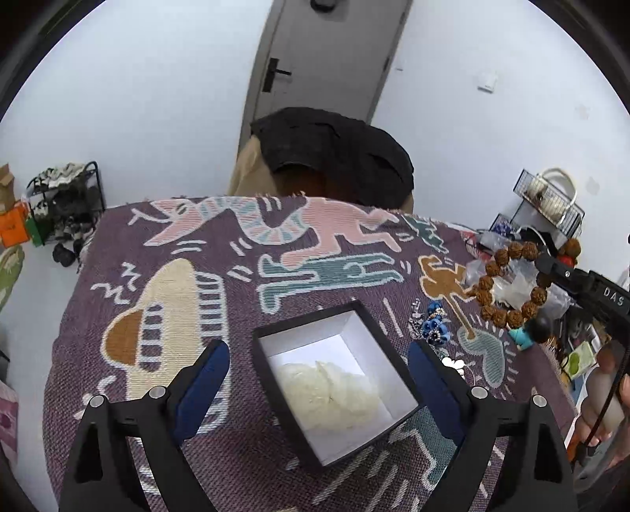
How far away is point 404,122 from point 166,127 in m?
1.48

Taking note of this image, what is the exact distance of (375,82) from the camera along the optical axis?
1275 millimetres

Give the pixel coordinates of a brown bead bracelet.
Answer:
(512, 285)

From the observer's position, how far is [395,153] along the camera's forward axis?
62.7 cm

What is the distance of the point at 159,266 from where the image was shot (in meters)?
0.26

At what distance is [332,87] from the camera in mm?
1250

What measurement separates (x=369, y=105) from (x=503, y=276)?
1.58 m

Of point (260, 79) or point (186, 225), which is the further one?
point (260, 79)

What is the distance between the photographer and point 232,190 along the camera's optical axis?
579 mm

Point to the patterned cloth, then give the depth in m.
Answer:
[165, 236], 0.303 m

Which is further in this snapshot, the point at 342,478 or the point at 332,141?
the point at 332,141

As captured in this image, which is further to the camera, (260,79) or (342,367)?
(260,79)

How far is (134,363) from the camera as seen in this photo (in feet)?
0.56

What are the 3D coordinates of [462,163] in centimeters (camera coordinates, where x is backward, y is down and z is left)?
(-91.4, -52.5, -68.8)

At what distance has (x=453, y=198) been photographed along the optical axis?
1.00m

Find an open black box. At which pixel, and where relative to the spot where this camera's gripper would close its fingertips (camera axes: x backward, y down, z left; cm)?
(310, 449), offset (0.6, 7.7, 0.4)

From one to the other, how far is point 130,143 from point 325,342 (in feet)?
5.55

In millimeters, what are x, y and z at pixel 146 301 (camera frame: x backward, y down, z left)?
(-223, 31, 192)

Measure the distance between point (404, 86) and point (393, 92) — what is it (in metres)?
0.11

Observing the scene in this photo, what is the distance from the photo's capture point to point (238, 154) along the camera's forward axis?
141.4 centimetres
